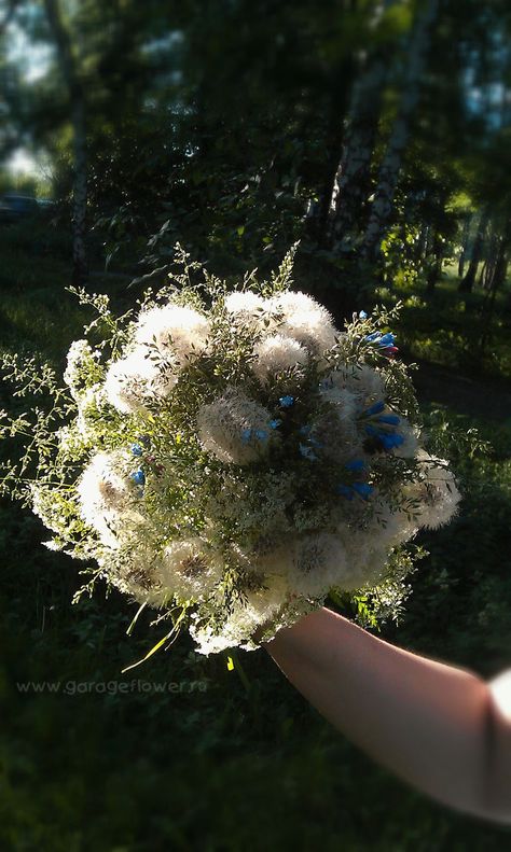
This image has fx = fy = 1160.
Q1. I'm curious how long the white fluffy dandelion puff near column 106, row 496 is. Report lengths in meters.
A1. 0.074 meters.

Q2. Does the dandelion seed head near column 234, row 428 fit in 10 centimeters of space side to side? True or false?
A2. True.

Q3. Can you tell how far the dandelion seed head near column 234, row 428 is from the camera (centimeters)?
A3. 81.5 centimeters.

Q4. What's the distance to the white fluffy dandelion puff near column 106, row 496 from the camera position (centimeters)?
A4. 91.9 centimeters.

